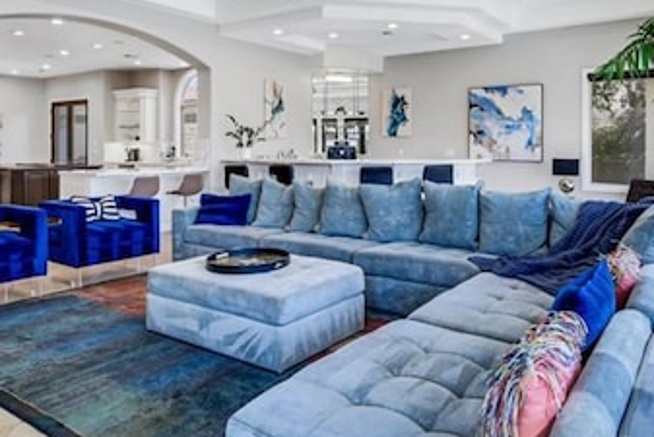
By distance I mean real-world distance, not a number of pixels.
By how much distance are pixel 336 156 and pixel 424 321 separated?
537 cm

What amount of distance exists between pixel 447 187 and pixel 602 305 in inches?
105

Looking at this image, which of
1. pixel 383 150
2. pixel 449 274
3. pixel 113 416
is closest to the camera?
pixel 113 416

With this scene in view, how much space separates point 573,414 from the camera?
4.02 feet

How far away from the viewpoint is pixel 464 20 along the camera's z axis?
6.63 m

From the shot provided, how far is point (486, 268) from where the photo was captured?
11.5ft

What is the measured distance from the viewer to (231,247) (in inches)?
194

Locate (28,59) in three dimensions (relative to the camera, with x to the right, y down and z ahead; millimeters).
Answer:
(-5799, -3169, 10787)

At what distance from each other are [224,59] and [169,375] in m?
5.86

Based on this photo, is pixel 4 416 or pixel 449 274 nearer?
pixel 4 416

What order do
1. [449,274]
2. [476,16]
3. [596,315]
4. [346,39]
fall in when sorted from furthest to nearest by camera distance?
[346,39] → [476,16] → [449,274] → [596,315]

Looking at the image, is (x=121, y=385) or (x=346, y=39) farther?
(x=346, y=39)

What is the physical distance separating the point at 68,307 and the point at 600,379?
4.12m

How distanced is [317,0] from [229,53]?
84.3 inches

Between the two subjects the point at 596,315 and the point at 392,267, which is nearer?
the point at 596,315

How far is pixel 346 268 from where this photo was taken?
3.62 meters

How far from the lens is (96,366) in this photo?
3349 millimetres

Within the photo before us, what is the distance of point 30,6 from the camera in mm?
5938

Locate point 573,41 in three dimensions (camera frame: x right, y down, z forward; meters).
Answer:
(3.70, -2.64, 7.49)

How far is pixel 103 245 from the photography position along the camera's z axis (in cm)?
525

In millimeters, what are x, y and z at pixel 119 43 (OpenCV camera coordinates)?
(-3479, -2994, 9164)

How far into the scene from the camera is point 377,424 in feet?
5.31

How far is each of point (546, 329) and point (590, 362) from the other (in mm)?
137
